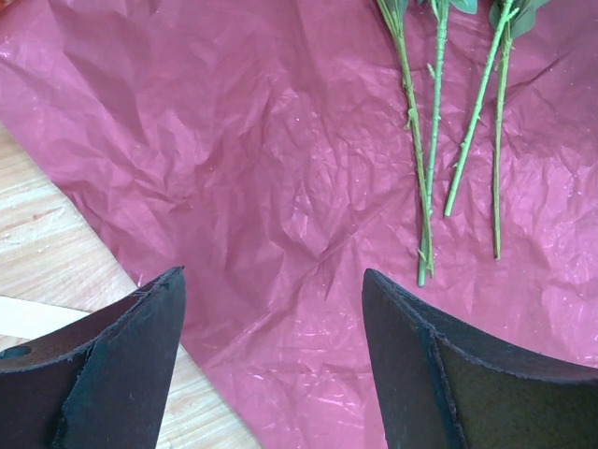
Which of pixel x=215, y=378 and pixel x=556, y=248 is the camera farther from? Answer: pixel x=556, y=248
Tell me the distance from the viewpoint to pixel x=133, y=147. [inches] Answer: 11.8
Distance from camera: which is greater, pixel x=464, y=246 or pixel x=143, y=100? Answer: pixel x=464, y=246
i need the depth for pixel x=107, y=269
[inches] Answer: 11.4
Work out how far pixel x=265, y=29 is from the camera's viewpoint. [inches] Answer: 13.0
